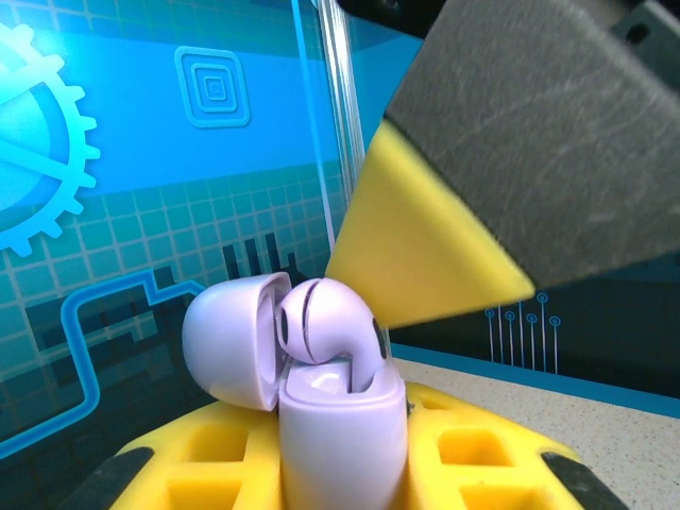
**Question:** Is point column 247, row 135 in excess of 10 inches from the lens?
**Answer:** yes

**Question:** Depth estimate for the purple earbud near column 322, row 327, please.
**Answer:** The camera is 2.6 inches from the purple earbud near column 322, row 327.

**Question:** Tell me the distance between the camera and the lid near column 231, row 338.
**Answer:** It's about 2.4 inches away.

**Question:** in the picture how much farther away point column 609, row 426 is than point column 657, row 57
**Answer:** That's about 19.1 inches.

**Question:** Point column 134, row 134 farther than point column 298, row 391 by?
**Answer:** By about 19.0 inches.

**Question:** Judge whether point column 353, row 332 lies more than 1.2 inches away from the camera.
**Answer:** yes

**Question:** Tell me the distance between the camera and point column 451, row 74.
**Answer:** I'd say 2.4 inches.

